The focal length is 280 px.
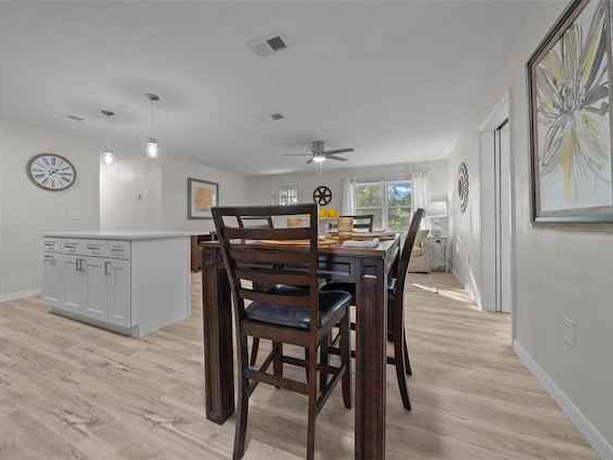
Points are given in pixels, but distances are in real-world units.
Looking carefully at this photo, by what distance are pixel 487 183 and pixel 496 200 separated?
0.21 meters

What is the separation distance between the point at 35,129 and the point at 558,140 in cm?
563

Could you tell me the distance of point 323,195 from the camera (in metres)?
7.25

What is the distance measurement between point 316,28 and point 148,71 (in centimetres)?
156

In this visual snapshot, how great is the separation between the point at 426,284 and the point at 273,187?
490 centimetres

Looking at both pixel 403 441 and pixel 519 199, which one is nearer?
pixel 403 441

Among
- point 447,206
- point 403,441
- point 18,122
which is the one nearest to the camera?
point 403,441

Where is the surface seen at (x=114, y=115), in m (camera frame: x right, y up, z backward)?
(-2.36, 1.42, -3.39)

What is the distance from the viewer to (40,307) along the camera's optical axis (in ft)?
10.4

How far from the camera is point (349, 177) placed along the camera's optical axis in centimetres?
699

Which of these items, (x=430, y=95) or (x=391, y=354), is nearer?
(x=391, y=354)

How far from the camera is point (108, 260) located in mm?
2438

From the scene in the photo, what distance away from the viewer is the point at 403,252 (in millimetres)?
1511

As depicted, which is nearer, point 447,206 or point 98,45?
point 98,45

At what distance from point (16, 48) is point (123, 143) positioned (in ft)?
8.60

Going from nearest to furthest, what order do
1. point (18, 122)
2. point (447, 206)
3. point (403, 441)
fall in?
point (403, 441) < point (18, 122) < point (447, 206)

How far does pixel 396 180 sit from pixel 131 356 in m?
6.05

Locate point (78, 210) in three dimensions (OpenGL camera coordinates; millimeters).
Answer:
(-3522, 307, -4211)

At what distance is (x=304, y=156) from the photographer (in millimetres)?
5628

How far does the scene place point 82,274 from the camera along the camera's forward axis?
8.61 feet

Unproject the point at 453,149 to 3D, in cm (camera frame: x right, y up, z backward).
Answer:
(265, 145, -521)

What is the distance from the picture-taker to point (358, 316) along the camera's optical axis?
1.10 metres

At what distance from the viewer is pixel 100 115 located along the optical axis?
338cm
